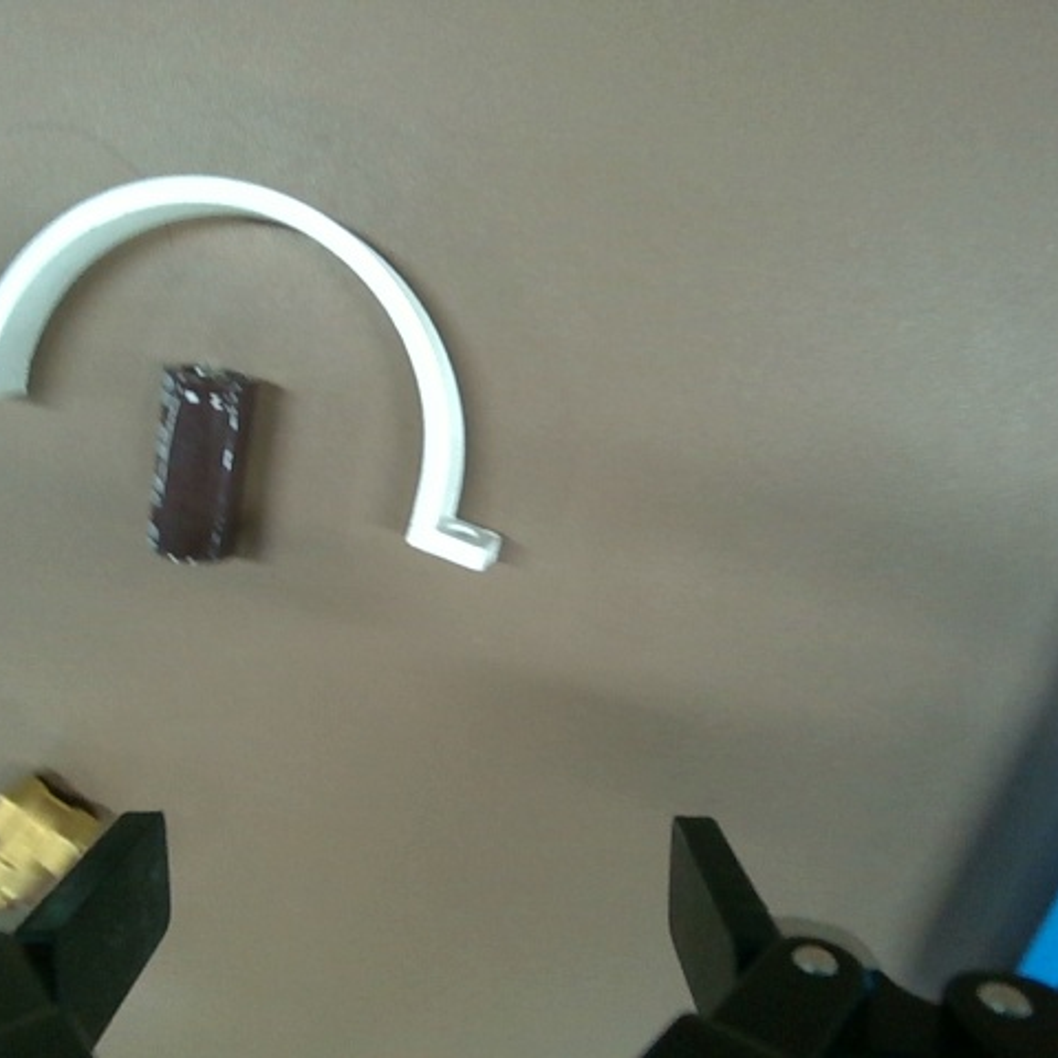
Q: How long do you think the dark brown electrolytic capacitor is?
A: 62 millimeters
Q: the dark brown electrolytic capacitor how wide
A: 27 millimeters
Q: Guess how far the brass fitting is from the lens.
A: 316 millimeters
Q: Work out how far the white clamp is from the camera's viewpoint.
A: 260 millimeters
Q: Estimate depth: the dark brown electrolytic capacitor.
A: 269 millimeters
